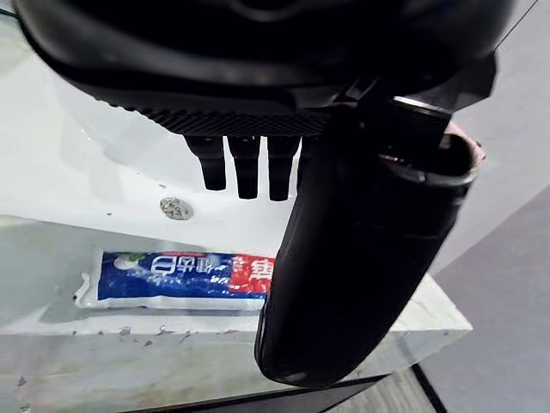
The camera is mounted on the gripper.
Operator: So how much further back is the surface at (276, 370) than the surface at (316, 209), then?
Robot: 2 cm.
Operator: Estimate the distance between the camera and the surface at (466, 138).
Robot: 5 cm.
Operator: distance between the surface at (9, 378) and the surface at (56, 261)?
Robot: 8 cm.
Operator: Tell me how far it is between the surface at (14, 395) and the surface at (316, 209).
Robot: 27 cm.
